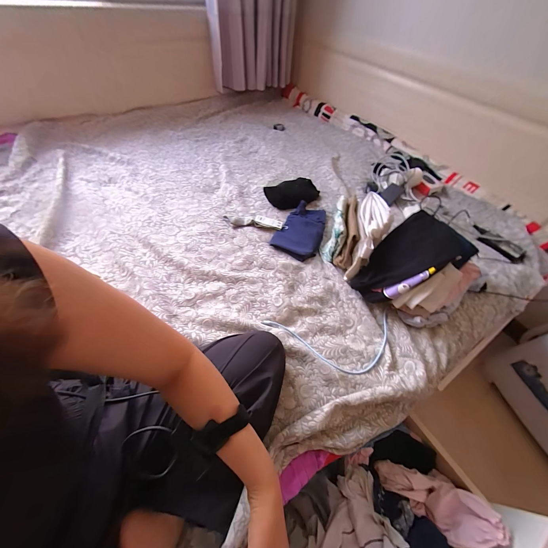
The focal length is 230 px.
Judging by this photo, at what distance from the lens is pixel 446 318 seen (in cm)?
67.0

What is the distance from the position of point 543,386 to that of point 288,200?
123.5 centimetres

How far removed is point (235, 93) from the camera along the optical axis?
1685mm

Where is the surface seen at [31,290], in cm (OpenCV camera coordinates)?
(-16.9, 1.1, 16.1)

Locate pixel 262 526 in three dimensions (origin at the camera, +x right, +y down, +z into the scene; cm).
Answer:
(-1.4, 30.5, 27.8)

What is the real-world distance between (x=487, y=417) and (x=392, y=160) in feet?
4.410

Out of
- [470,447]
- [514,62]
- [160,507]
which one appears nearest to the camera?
[160,507]

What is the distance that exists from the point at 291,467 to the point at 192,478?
196 millimetres

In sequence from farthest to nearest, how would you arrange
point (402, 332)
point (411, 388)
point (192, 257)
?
point (192, 257)
point (402, 332)
point (411, 388)

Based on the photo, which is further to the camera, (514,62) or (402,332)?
(514,62)

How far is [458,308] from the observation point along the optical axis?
0.721 metres

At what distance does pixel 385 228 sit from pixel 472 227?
637 millimetres

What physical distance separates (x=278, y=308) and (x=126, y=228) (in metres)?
0.661

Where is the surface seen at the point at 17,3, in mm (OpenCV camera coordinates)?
(-1457, -1533, 1306)

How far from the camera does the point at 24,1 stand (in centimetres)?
129.8

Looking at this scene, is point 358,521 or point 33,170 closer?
point 358,521

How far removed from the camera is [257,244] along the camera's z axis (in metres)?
0.853

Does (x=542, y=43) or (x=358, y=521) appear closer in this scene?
(x=358, y=521)

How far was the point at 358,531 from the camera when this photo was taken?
55.8cm

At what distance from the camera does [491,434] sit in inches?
41.18

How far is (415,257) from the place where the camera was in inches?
25.67

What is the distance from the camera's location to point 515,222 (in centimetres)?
101.6

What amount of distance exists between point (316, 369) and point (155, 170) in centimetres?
115.2
